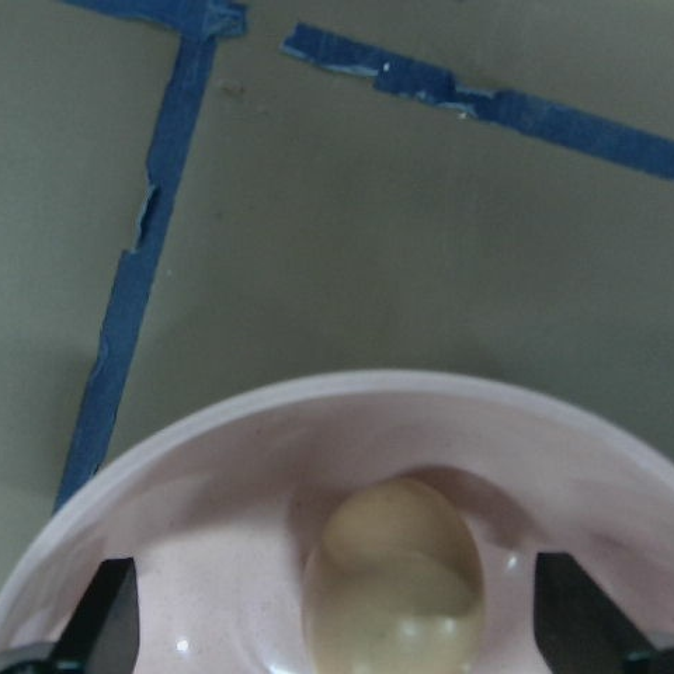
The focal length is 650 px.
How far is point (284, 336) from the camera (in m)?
0.175
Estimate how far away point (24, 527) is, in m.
0.181
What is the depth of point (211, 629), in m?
0.173
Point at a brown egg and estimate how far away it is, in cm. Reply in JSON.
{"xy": [393, 576], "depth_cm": 14.5}
